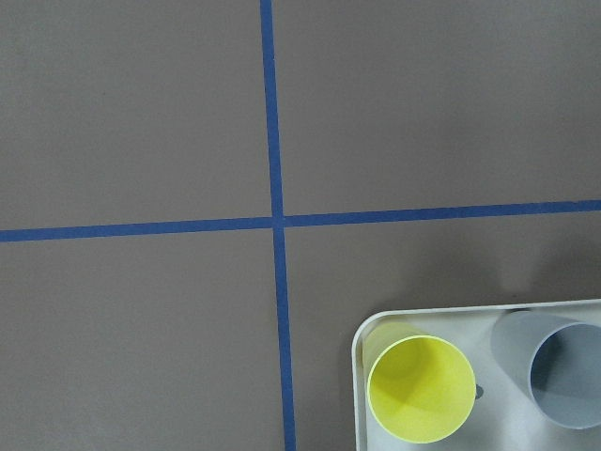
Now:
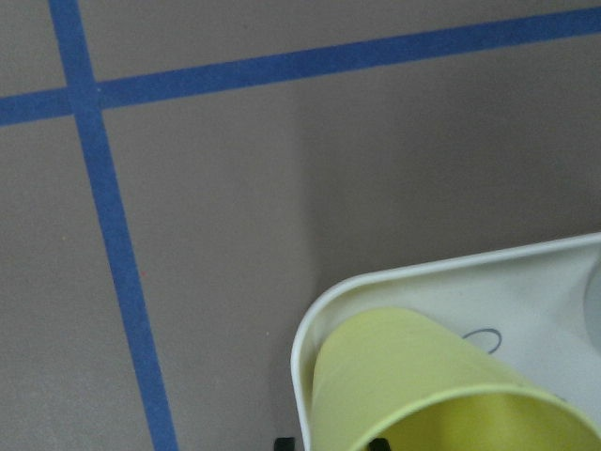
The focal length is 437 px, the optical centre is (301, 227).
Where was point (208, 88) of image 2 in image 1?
[329, 223]
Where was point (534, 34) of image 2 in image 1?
[472, 213]
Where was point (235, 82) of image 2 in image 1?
[340, 221]
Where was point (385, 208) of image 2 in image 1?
[399, 282]
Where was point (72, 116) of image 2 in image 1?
[271, 228]
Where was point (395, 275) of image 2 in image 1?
[401, 313]
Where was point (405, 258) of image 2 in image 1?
[406, 306]
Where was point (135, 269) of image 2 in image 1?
[286, 296]
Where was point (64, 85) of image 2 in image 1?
[270, 215]
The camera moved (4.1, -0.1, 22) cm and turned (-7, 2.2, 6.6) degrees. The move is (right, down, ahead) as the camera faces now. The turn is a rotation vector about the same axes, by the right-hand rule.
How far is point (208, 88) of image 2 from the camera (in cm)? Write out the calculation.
Match in image 1: (329, 223)
Lens distortion: small
Corrected for the turn = (329, 223) rotated by (7, -2.2, -6.6) degrees = (309, 167)
Parallax in x = 309 - 208 = 101 px
Pixels from centre = 309 - 301 = 8 px
Depth = (focal length · move right - pixels from centre · move ahead) / parallax = (437 · 4.1 - 8 · 22) / 101 = (1791.7 - 176) / 101 = 1615.7 / 101 = 16.0 cm
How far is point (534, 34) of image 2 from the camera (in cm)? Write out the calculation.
Match in image 1: (472, 213)
Lens distortion: small
Corrected for the turn = (472, 213) rotated by (7, -2.2, -6.6) degrees = (449, 141)
Parallax in y = 141 - 34 = 107 px
Pixels from centre = 141 - 227 = -86 px
Depth = (focal length · move down - pixels from centre · move ahead) / parallax = (437 · (-0.1) - (-86) · 22) / 107 = (-43.7 - (-1892)) / 107 = 1848.3 / 107 = 17.3 cm
